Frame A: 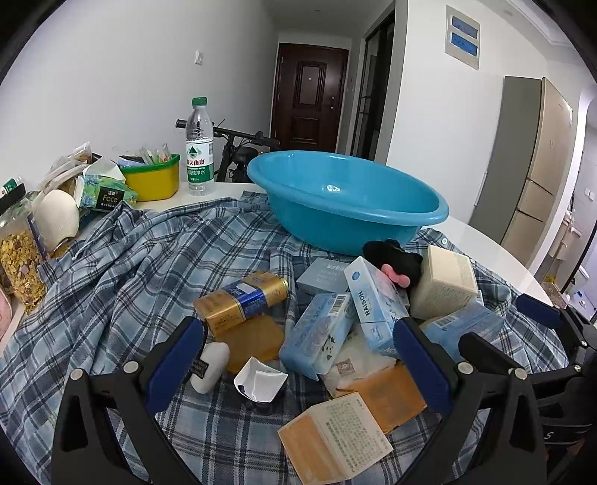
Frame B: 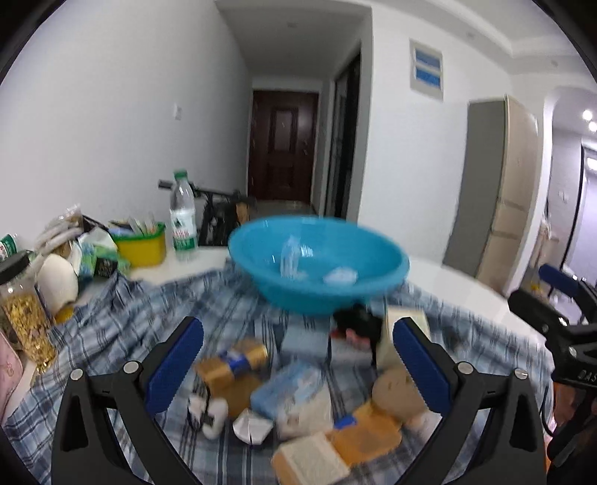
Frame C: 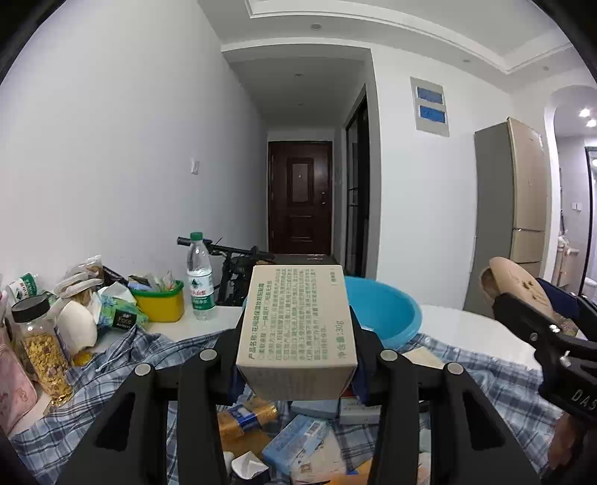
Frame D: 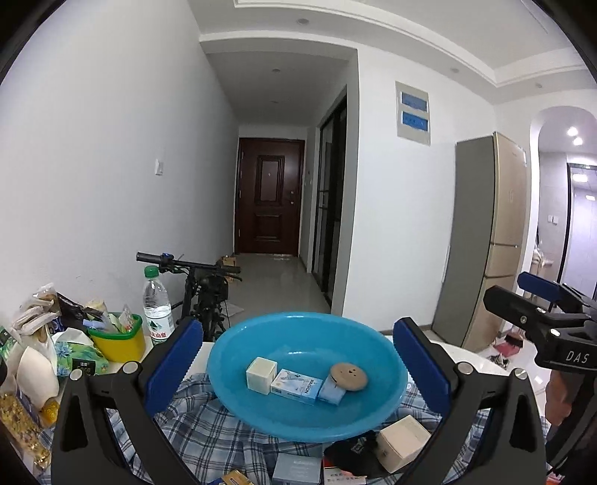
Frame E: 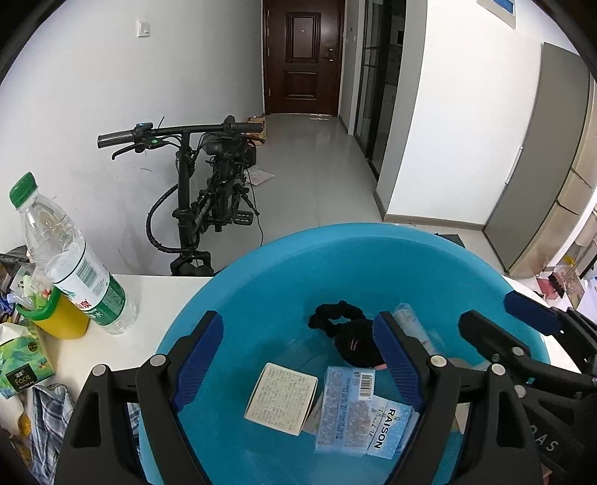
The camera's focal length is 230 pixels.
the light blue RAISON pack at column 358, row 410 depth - 5.6 inches.
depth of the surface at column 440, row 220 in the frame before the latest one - 64.3 inches.
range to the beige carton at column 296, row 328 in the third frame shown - 3.1 inches.
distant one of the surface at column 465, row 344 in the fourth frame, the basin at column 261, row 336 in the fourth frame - The surface at column 465, row 344 in the fourth frame.
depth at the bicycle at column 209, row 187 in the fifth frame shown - 35.8 inches.
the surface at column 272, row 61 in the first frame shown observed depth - 105.4 inches.
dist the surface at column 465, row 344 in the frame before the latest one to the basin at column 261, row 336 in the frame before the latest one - 70.5 inches.
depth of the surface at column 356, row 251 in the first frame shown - 12.1 inches.
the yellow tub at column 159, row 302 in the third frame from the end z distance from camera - 19.0 inches.
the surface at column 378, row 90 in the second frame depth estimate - 50.6 inches.
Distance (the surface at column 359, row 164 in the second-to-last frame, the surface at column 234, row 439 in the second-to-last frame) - 63.6 inches.
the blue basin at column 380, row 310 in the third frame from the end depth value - 19.9 inches.
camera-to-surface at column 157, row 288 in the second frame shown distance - 13.1 inches.
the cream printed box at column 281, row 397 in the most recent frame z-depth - 5.7 inches.
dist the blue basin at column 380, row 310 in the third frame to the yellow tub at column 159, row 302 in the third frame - 21.2 inches.
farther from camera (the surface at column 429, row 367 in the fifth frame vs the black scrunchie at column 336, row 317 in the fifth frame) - The black scrunchie at column 336, row 317 in the fifth frame.
